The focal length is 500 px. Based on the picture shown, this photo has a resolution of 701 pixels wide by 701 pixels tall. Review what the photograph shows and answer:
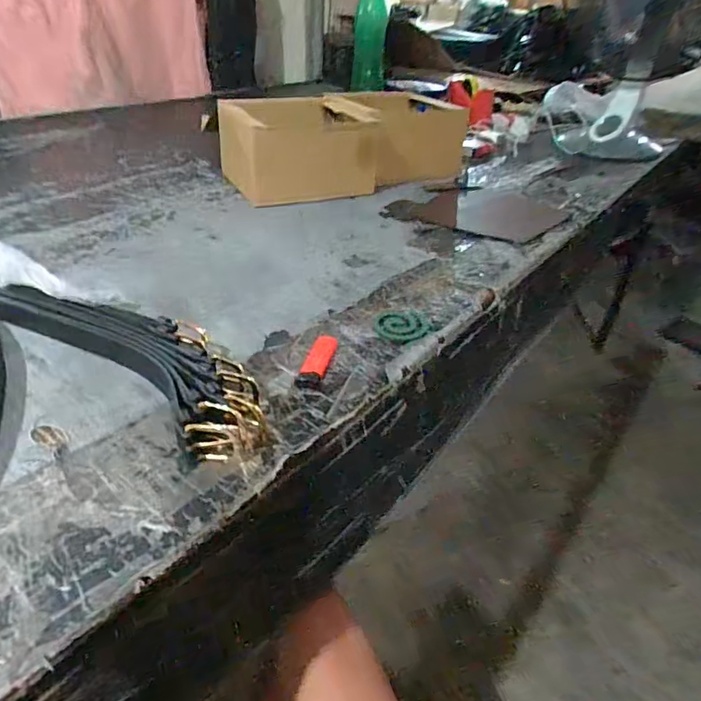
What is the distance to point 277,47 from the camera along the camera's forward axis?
71.20 inches

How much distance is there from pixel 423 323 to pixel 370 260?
0.180 m

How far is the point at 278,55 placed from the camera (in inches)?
71.61

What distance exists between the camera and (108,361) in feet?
1.707

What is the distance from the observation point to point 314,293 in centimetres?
64.8

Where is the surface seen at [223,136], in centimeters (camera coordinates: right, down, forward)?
(-22.7, -38.3, 90.1)

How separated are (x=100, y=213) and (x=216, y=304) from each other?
1.140ft

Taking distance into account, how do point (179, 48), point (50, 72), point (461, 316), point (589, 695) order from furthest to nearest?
point (179, 48), point (50, 72), point (589, 695), point (461, 316)

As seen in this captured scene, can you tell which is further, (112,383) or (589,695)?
(589,695)

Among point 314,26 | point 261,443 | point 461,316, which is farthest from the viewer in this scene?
point 314,26

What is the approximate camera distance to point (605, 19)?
1631mm

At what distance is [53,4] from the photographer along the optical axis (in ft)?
4.105

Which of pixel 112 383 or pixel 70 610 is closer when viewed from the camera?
pixel 70 610

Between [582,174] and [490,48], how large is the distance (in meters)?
1.216

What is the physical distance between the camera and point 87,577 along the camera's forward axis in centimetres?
33.5

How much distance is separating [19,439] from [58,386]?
72 mm

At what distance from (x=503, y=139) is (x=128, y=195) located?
903 millimetres

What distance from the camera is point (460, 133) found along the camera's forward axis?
1.034 meters

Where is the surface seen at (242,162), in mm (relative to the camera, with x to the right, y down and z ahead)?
(-180, -313, 841)

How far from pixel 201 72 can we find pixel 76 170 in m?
0.770

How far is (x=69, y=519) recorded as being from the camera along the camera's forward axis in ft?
1.208

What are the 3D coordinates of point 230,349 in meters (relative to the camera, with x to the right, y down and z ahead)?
(-0.130, -0.001, 0.545)

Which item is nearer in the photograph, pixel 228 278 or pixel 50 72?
pixel 228 278
